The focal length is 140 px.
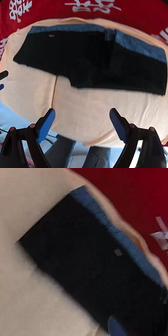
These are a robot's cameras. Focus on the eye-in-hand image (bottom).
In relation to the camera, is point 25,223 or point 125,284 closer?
point 25,223

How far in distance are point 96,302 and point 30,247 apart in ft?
0.462

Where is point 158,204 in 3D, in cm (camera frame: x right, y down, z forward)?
(17.2, -10.8, 28.3)

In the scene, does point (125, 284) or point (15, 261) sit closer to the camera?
point (15, 261)

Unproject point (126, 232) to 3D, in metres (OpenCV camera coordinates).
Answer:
(0.107, -0.049, 0.343)

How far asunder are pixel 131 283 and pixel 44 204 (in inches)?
9.01

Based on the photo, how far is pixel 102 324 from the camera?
0.243 meters

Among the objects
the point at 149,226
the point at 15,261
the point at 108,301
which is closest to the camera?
the point at 15,261

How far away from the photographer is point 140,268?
12.46 inches

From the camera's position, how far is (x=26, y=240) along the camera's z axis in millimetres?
196

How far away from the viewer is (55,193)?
252mm

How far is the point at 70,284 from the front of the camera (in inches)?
8.42

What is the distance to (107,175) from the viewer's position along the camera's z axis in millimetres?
282

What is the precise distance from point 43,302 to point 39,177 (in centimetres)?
22.8

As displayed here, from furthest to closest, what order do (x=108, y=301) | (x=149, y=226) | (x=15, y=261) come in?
(x=149, y=226) → (x=108, y=301) → (x=15, y=261)

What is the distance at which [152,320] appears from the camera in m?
0.289

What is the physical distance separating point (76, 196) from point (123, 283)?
0.614 ft

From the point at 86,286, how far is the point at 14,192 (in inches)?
7.80

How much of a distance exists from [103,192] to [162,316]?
1.072ft

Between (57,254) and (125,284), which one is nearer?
(57,254)

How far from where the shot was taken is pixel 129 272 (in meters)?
0.290

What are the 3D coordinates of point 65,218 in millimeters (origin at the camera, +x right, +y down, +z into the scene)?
(-28, -55, 232)

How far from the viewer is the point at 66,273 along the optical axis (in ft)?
0.696
